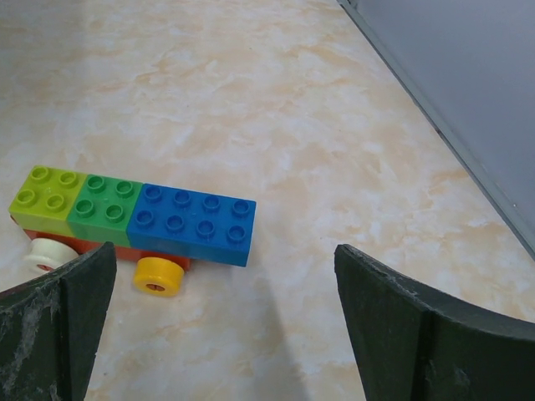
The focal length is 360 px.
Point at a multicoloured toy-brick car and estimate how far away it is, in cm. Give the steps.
Location: (169, 225)
Edge pixels: (11, 215), (249, 255)
Size in pixels = √((249 - 11)² + (255 - 215)²) = 241 px
Real size ≈ 12.8 cm
Distance from the camera = focal length × real size / size in pixels = 360 × 12.8 / 241 = 19.1 cm
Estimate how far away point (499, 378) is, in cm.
6.0
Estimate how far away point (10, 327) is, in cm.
7.7
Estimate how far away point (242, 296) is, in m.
0.217
